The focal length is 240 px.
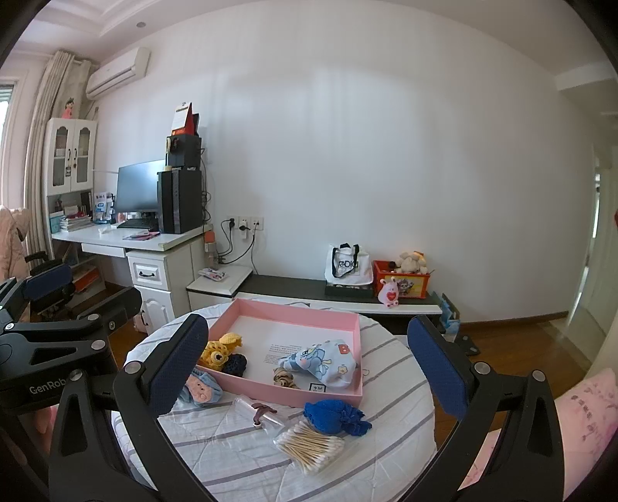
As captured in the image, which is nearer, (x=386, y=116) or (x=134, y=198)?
(x=386, y=116)

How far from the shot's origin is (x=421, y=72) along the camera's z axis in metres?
1.11

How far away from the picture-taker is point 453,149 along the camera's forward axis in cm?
121.2

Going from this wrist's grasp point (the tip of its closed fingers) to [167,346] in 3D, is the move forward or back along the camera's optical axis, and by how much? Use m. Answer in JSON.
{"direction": "back", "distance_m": 0.057}

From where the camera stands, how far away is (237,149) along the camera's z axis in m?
1.38

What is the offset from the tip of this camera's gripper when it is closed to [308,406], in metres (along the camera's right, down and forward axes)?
(0.003, 0.167, 0.131)

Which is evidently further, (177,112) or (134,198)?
(134,198)

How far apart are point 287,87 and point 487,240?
169.6 cm

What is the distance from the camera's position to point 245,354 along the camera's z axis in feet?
1.33

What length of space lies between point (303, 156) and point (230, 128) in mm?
531

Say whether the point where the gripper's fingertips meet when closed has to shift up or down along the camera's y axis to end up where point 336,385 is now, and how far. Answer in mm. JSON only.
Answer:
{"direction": "down", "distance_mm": 166}

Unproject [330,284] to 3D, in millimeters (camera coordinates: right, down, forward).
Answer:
(144, 203, 1363)

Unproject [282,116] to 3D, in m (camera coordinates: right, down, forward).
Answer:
(-0.143, -0.823, 1.301)

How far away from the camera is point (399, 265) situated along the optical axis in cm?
137.9

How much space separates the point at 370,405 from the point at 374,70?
165.8 centimetres

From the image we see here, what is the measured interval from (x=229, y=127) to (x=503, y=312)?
254.3 centimetres

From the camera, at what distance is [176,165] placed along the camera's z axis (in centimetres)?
119.9

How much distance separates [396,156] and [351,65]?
676 mm

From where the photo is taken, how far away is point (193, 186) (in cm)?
131.8

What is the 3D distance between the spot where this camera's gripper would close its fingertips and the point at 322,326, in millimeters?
407

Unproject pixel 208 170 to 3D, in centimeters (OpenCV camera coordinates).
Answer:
(-64.8, -52.9, 143.9)

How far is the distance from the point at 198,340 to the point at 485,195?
176.2 cm

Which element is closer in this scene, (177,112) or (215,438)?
(215,438)

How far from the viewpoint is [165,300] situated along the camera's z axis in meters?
1.12

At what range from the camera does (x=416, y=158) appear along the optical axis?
1.26 metres

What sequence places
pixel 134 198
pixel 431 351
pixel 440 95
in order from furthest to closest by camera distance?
pixel 134 198 > pixel 440 95 > pixel 431 351

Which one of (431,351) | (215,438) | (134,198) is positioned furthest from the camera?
(134,198)
